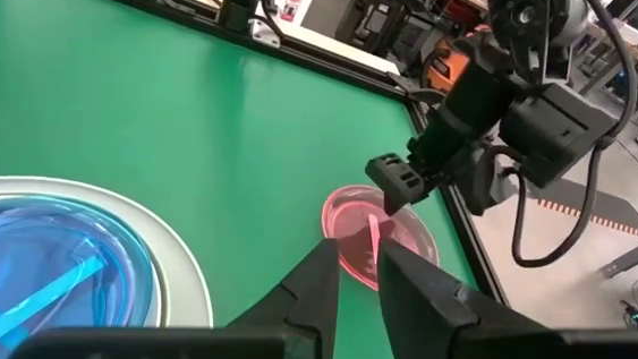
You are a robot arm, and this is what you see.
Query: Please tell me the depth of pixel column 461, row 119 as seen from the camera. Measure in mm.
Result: 347mm
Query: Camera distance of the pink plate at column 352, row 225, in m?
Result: 0.411m
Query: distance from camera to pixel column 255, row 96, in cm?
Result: 54.5cm
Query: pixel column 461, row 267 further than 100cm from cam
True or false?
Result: false
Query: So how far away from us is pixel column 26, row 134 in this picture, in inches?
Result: 13.5in
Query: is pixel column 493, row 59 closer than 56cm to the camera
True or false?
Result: true
